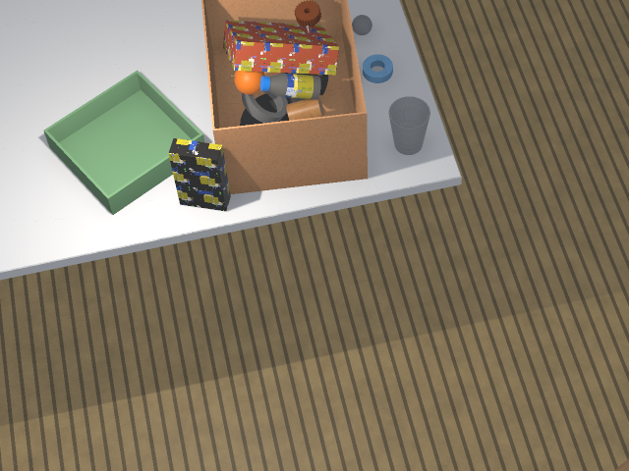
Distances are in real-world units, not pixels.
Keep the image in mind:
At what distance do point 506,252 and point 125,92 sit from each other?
110.6 centimetres

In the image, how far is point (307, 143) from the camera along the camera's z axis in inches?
101.92

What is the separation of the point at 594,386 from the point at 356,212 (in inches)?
30.23

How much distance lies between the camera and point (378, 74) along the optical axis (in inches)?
111.80

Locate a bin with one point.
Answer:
(121,140)

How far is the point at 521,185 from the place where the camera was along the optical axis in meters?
3.472

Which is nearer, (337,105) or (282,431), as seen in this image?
(337,105)

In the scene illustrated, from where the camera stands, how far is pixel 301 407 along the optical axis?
314.6cm

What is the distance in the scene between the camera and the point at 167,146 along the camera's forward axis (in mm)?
2776

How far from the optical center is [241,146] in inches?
101.30

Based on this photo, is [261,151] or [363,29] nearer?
[261,151]

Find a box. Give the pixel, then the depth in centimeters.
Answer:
[279, 47], 263.5 centimeters

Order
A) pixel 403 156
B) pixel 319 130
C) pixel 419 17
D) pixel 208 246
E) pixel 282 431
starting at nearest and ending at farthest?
pixel 319 130 < pixel 403 156 < pixel 282 431 < pixel 208 246 < pixel 419 17

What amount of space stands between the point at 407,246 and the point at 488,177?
31.2 cm

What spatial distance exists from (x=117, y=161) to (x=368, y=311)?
83.6cm

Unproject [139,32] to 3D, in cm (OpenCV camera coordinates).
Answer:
(-39.8, -46.0, 295.9)

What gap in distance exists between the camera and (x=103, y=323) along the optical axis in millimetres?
3296

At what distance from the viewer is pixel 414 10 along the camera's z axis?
3827 millimetres

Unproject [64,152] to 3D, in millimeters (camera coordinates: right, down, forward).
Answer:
(-519, -172, 2707)
